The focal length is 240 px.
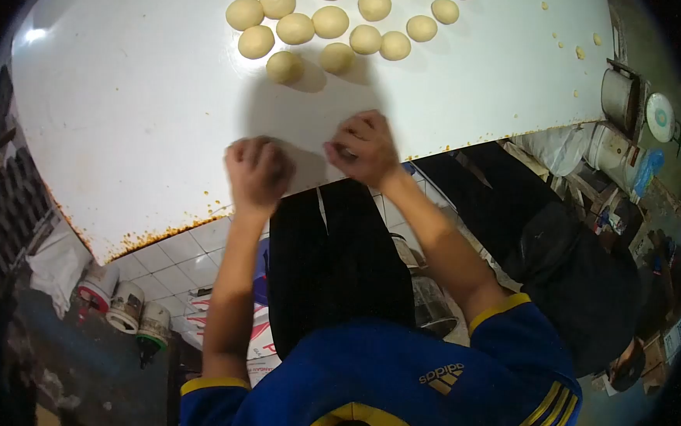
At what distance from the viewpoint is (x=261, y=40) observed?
23.6 centimetres

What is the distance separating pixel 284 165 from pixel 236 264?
0.171 m

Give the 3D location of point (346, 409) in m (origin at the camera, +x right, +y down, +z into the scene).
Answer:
(0.006, 0.161, 0.151)

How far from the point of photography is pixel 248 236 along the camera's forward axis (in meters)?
0.360

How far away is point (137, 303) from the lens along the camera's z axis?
4.236 feet

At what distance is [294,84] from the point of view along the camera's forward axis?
29.7cm

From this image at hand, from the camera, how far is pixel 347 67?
290 mm

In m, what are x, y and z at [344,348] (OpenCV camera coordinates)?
(0.006, 0.170, 0.269)

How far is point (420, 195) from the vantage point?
385mm

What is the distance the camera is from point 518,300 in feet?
0.787

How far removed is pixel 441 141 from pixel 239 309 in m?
0.470

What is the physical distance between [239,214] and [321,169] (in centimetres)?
15.3

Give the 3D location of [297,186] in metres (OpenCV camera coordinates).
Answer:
(-0.072, -0.045, 0.395)

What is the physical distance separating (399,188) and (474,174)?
79.8 centimetres

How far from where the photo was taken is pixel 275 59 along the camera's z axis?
261mm

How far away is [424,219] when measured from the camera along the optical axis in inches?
14.88
